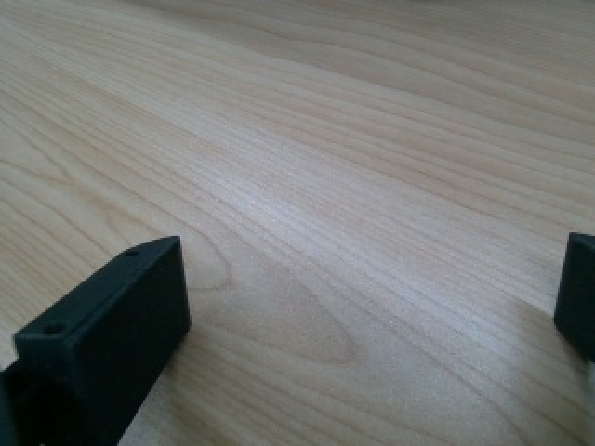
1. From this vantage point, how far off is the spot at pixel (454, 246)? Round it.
around 0.10 meters
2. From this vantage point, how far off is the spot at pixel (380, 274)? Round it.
around 0.09 meters
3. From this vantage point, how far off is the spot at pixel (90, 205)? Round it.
around 0.11 meters
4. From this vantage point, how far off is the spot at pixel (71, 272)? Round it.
around 0.10 meters
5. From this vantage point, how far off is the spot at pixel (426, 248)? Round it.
around 0.10 meters
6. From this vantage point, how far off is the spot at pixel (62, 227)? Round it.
around 0.11 meters
